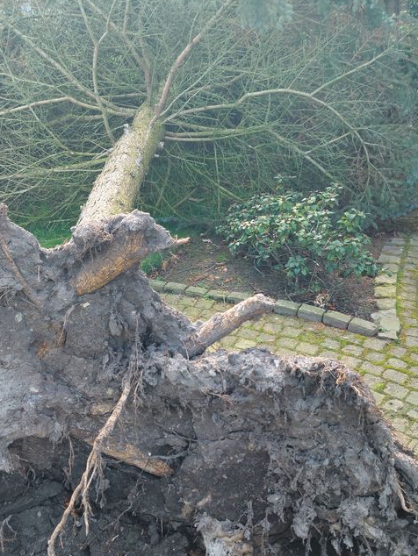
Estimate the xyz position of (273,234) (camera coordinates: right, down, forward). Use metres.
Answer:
(0.63, -0.43, 5.76)

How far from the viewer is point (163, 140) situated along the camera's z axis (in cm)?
658

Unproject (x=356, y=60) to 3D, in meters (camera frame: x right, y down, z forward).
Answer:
(1.62, -2.40, 6.52)

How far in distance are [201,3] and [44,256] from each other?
4236 millimetres

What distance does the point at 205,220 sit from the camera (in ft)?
21.9

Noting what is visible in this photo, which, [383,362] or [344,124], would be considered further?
[344,124]

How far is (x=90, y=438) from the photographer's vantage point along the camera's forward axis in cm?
296

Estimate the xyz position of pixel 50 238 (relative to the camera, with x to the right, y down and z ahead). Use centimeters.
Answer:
(-177, -45, 644)

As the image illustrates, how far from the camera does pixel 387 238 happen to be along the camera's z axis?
6.82 m

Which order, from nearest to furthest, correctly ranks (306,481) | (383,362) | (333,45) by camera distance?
(306,481), (383,362), (333,45)

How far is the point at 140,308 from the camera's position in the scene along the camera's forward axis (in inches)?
117

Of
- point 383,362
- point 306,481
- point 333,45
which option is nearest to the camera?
point 306,481

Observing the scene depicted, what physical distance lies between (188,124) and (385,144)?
2180mm

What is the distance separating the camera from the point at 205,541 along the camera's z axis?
279 centimetres

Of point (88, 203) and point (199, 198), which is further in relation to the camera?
point (199, 198)

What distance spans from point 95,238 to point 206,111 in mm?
4474

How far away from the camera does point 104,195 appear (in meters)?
4.81

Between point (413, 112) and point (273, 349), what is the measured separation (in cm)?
365

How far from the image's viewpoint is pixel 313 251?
5543mm

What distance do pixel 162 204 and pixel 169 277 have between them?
1215 millimetres

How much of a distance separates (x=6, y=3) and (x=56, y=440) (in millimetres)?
5553

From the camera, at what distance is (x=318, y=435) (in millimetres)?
2701
